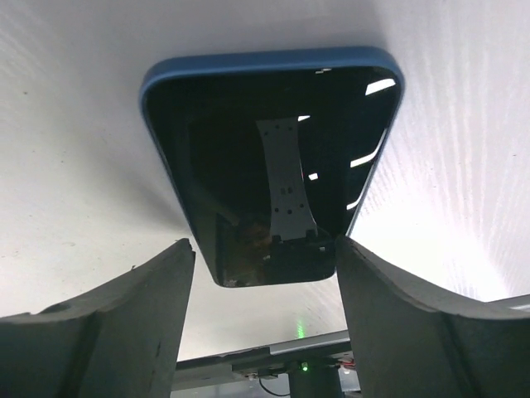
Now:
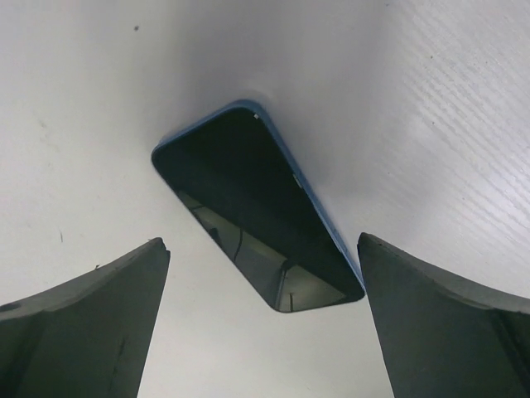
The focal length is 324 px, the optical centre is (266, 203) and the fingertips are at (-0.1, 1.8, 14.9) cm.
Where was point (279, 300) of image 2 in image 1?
[224, 275]
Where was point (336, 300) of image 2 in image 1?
[288, 279]
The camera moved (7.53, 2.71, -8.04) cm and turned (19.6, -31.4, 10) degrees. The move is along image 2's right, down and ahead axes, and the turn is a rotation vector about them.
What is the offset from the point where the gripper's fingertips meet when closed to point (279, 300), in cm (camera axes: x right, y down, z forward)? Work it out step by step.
Match in image 1: (224, 275)
Lens distortion: small
With the camera's turn undone = (224, 275) rotated by (-19.6, 31.4, -10) degrees = (450, 415)
Disparity in x = 450 - 279 = 171 px
Pixels from centre = 450 - 266 = 184 px
Depth = (focal length × move right - pixels from centre × move ahead) / disparity = (324 × 7.53 - 184 × (-8.04)) / 171 = (2439.72 - (-1479.36)) / 171 = 3919.08 / 171 = 22.9 cm
Right of the camera = (x - centre x) × depth / focal length = (279 - 266) × 22.9 / 324 = 0.9 cm
Down from the camera = (y - centre y) × depth / focal length = (300 - 203) × 22.9 / 324 = 6.9 cm
Offset = (right, down, depth) - fingertips = (0.9, 6.9, 22.9) - (-0.1, 1.8, 14.9) = (1.0, 5.1, 8.0) cm
Would closing now pinch that exact spot? no
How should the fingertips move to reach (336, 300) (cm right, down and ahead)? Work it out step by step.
Match in image 1: (288, 279)
Lens distortion: small
With the camera's turn undone = (288, 279) rotated by (-19.6, 31.4, -10) degrees = (556, 427)
Disparity in x = 556 - 336 = 220 px
Pixels from centre = 556 - 266 = 290 px
Depth = (focal length × move right - pixels from centre × move ahead) / disparity = (324 × 7.53 - 290 × (-8.04)) / 220 = (2439.72 - (-2331.6)) / 220 = 4771.32 / 220 = 21.7 cm
Right of the camera = (x - centre x) × depth / focal length = (336 - 266) × 21.7 / 324 = 4.7 cm
Down from the camera = (y - centre y) × depth / focal length = (300 - 203) × 21.7 / 324 = 6.5 cm
Offset = (right, down, depth) - fingertips = (4.7, 6.5, 21.7) - (-0.1, 1.8, 14.9) = (4.8, 4.7, 6.8) cm
Would closing now pinch that exact spot? no
